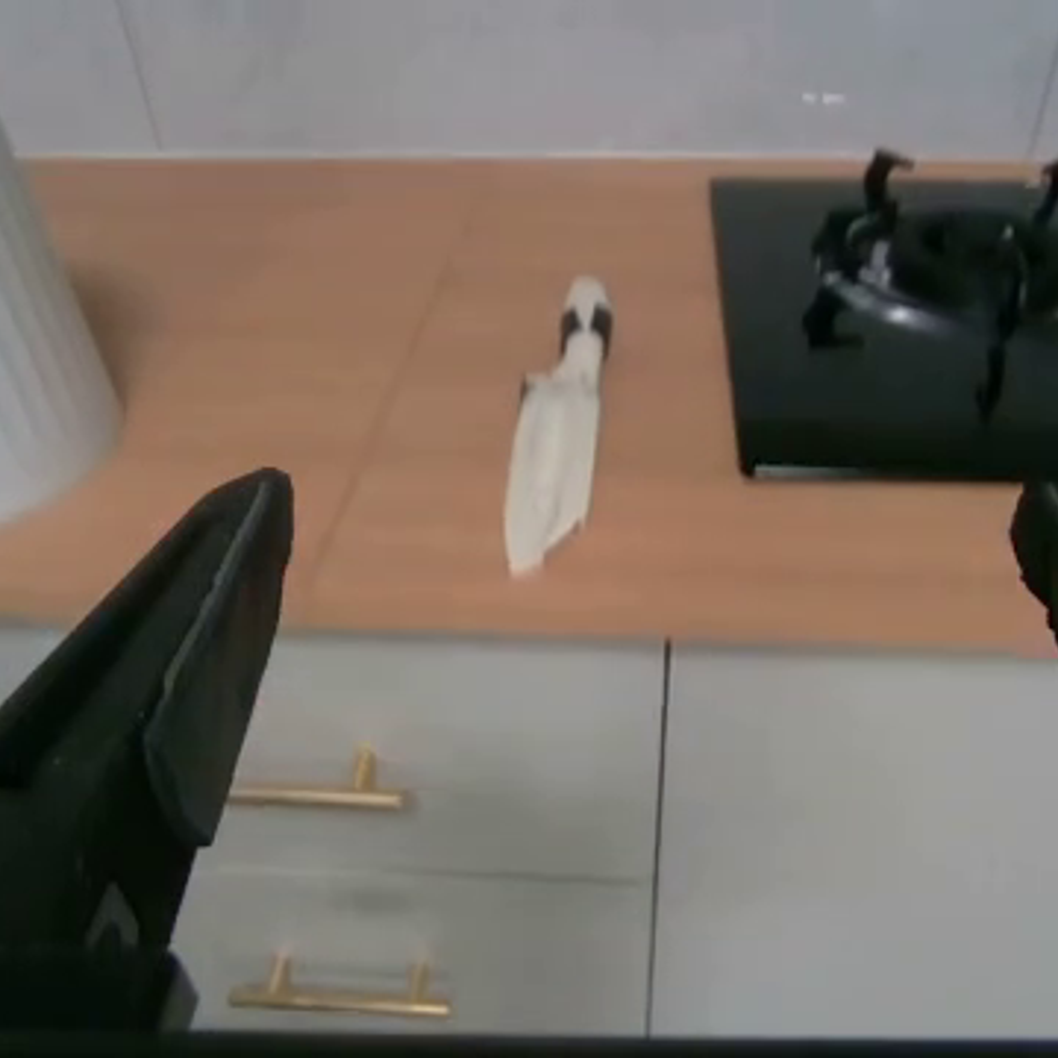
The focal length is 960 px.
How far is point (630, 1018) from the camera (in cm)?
68.9
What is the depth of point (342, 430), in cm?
46.2
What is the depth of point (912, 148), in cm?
79.9
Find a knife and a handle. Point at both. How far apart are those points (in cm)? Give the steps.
Knife: pixel (556, 424), depth ≈ 45.6 cm
Handle: pixel (362, 794), depth ≈ 46.4 cm
Offset across the image ≈ 20.1 cm
Depth offset = 46.4 - 45.6 = 0.8 cm
Distance = √(offset across the image² + depth offset²) = √(20.1² + 0.8²) = 20.1 cm
